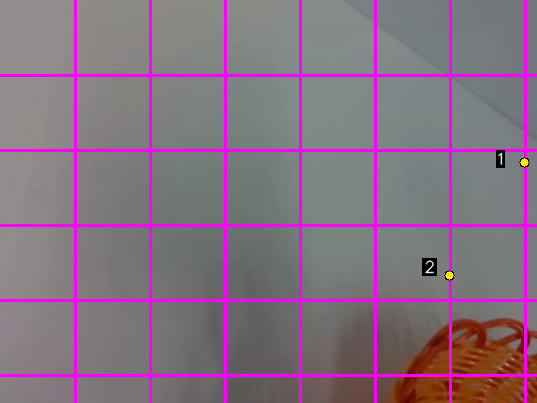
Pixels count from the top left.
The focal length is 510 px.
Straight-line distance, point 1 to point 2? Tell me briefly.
Straight line: 25.4 centimeters.
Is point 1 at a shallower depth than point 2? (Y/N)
N
